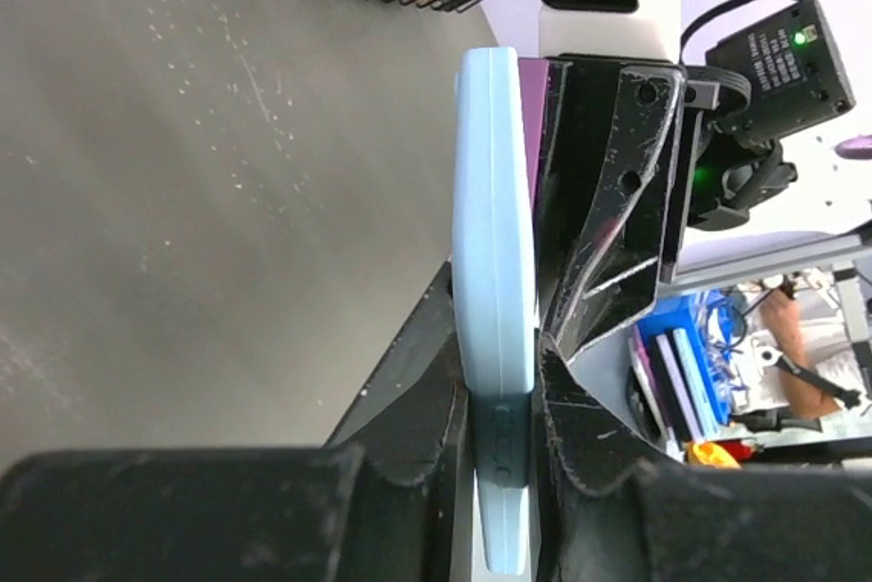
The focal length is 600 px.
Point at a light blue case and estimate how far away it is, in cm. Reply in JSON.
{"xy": [494, 291], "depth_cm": 8.9}
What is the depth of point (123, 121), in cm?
26.0
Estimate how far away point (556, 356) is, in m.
0.124
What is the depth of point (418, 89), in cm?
50.0
